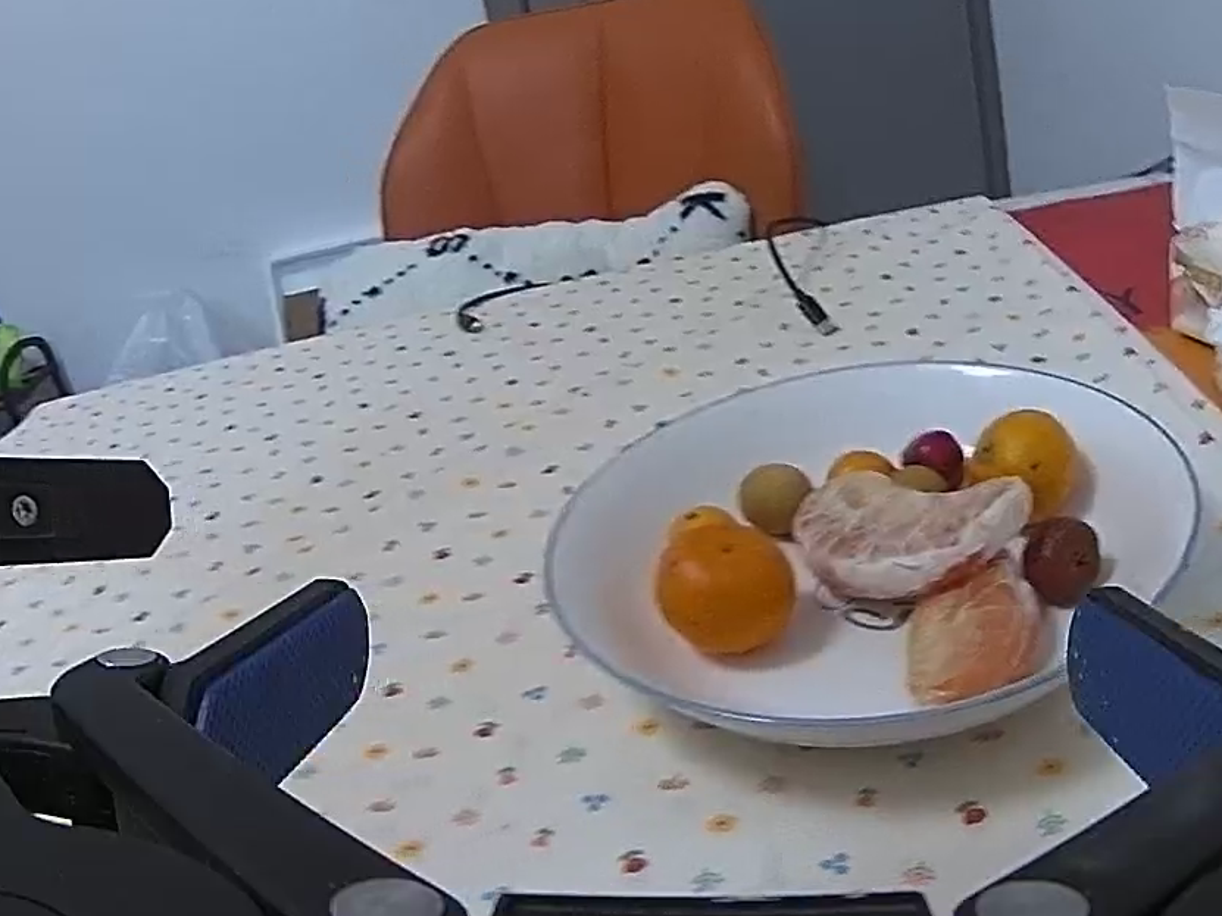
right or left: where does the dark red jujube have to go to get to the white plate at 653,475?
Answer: Left.
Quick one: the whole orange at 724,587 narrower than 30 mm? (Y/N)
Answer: N.
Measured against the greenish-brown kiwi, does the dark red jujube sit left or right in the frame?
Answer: Right.
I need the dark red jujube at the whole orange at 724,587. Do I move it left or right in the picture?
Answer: Left.
